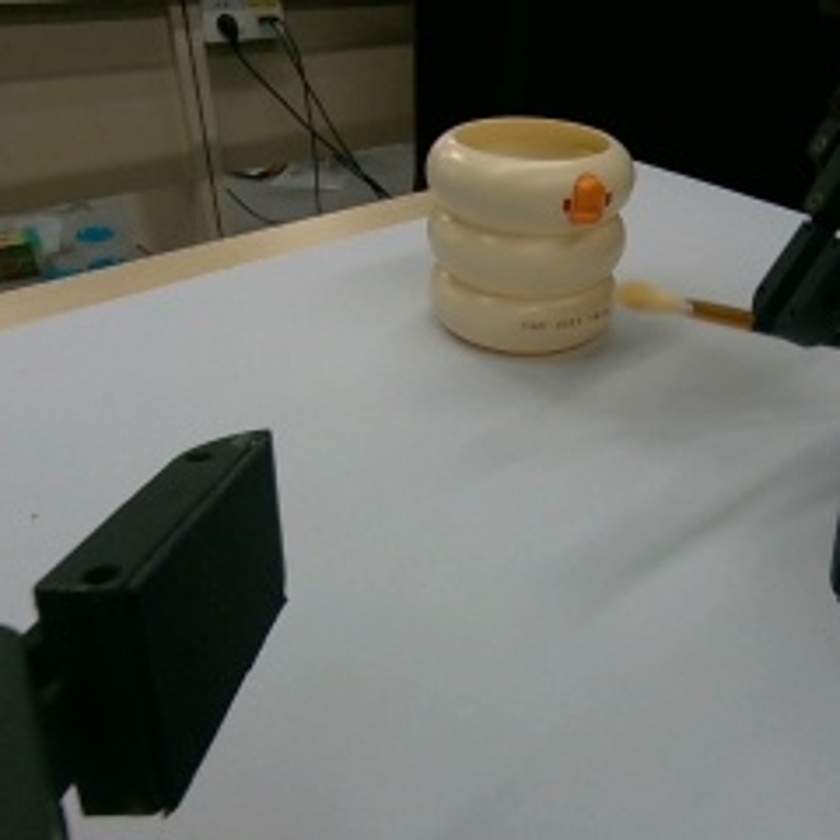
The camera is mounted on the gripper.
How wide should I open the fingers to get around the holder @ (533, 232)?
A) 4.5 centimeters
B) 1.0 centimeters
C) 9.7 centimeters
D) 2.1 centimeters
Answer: C
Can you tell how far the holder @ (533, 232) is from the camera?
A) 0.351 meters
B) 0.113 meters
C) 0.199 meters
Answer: A
